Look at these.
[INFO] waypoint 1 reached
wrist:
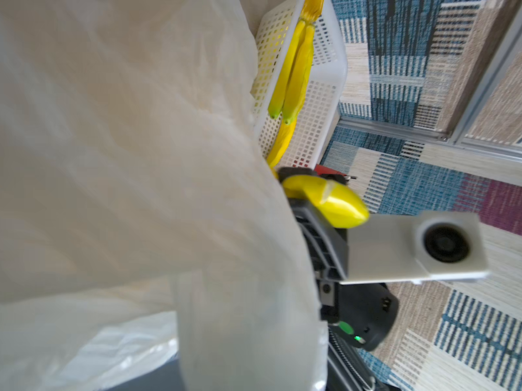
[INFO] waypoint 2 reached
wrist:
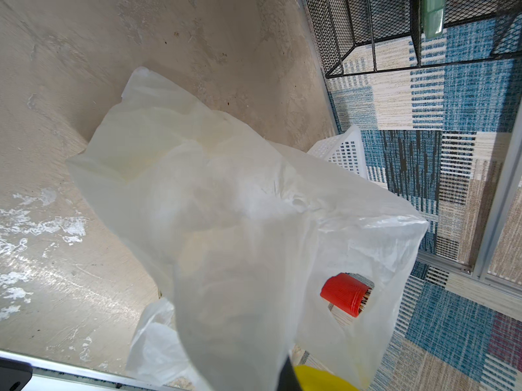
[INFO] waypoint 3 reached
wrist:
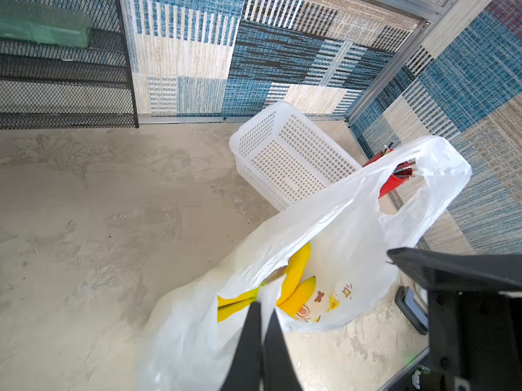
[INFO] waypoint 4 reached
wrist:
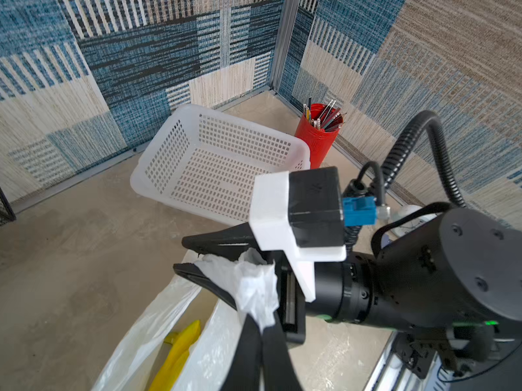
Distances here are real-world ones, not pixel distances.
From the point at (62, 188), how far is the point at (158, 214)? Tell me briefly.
My estimate is 23.1cm.

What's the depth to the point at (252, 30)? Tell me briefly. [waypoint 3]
The camera is 50.3cm from the point at (252, 30).

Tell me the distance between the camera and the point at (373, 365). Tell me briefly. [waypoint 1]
69.8cm from the camera.

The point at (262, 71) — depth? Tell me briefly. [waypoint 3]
Around 60.8cm.

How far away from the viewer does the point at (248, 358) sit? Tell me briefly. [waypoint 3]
I'd say 6.7cm.

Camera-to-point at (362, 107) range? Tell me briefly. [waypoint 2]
It's 59.5cm away.

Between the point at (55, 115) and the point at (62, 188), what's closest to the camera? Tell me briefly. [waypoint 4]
Looks like the point at (55, 115).

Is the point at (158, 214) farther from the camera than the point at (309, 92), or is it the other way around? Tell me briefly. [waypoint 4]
The point at (309, 92), it's more distant.

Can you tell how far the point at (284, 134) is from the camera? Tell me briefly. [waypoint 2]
51.4cm or so.

